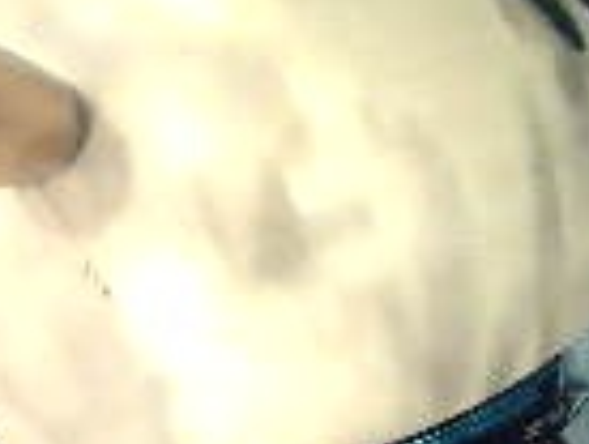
camera range to pixel column 283, row 40 - 10.2in.
nearer of pixel column 326, row 104 and pixel column 10, row 185 - Pixel column 10, row 185.
pixel column 19, row 373 depth (from camera) - 8.9in.
pixel column 49, row 369 camera depth - 9.2in.
pixel column 228, row 96 depth estimate - 10.0in.
depth reading for pixel column 369, row 168 - 11.0in.
pixel column 283, row 40 distance from pixel column 49, row 369 - 15.0in.
